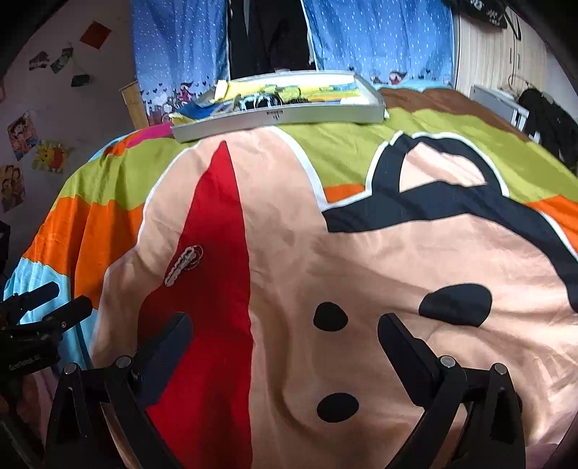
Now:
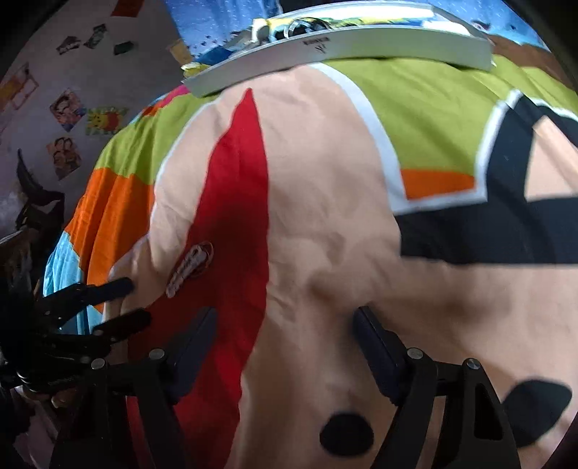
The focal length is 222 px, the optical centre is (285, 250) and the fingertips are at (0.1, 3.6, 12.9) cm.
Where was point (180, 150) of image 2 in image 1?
[167, 181]
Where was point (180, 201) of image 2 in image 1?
[169, 218]
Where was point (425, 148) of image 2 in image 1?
[336, 175]
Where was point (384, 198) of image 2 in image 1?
[314, 204]
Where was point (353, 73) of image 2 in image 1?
[295, 134]
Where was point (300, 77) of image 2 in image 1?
[259, 135]
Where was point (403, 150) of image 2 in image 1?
[324, 178]
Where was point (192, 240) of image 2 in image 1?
[183, 245]
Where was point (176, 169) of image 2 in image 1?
[165, 194]
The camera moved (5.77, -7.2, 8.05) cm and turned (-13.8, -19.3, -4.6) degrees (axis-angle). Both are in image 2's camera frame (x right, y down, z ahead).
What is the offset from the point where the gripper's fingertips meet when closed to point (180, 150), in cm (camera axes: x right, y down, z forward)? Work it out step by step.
In image 1: (167, 181)
Lens distortion: large, but it has little effect on this depth
With the camera's turn undone = (167, 181) rotated by (13.8, 19.3, 4.6) degrees = (252, 121)
Shift in x = 252 - 180 = 72 px
Pixels from centre = 252 - 285 = -33 px
Depth = (focal length * move right - pixels from centre * move ahead) / shift = (222 * 5.77 - (-33) * 8.05) / 72 = (1280.94 - (-265.65)) / 72 = 1546.59 / 72 = 21.5 cm
Right of the camera ≈ -12.0 cm
Down from the camera ≈ -11.5 cm
From the fingertips = (right, down, depth) - fingertips = (-12.0, -11.5, 21.5) - (0.1, 3.6, 12.9) = (-12.1, -15.1, 8.6) cm
Between the fingers? no
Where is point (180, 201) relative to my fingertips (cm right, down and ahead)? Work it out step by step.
In image 1: (169, 218)
Lens distortion: large, but it has little effect on this depth
With the camera's turn undone = (169, 218) rotated by (13.8, 19.3, 4.6) degrees = (253, 160)
Shift in x = 253 - 180 = 73 px
Pixels from centre = 253 - 285 = -32 px
Depth = (focal length * move right - pixels from centre * move ahead) / shift = (222 * 5.77 - (-32) * 8.05) / 73 = (1280.94 - (-257.6)) / 73 = 1538.54 / 73 = 21.1 cm
Right of the camera ≈ -11.0 cm
Down from the camera ≈ -5.1 cm
From the fingertips = (right, down, depth) - fingertips = (-11.0, -5.1, 21.1) - (0.1, 3.6, 12.9) = (-11.1, -8.7, 8.2) cm
Between the fingers? no
